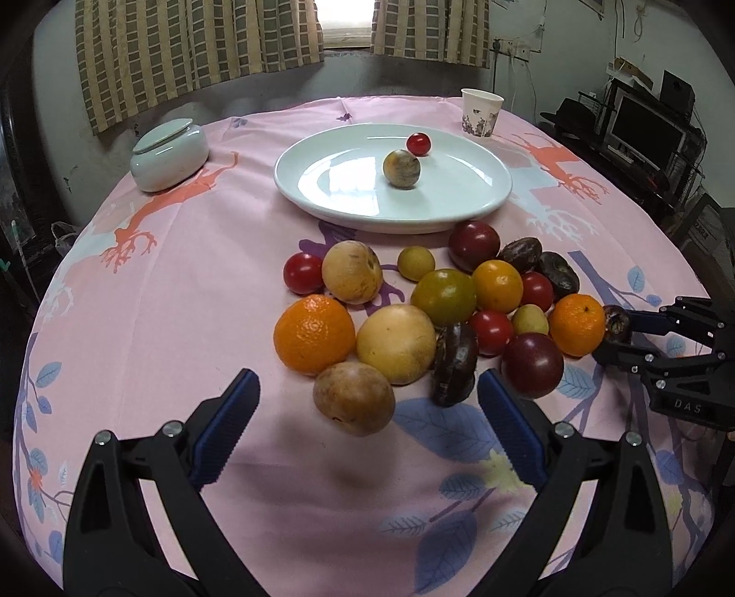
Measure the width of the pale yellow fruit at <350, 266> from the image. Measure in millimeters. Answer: around 39 millimeters
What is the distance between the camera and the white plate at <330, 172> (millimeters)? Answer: around 305 millimeters
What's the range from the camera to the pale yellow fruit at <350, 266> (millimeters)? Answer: around 171 millimeters
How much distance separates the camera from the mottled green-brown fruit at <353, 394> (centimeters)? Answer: around 11.9 centimeters
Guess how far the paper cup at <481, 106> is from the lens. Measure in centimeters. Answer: around 34.7 centimeters
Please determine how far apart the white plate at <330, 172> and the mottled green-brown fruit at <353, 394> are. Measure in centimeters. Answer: around 26.3 centimeters
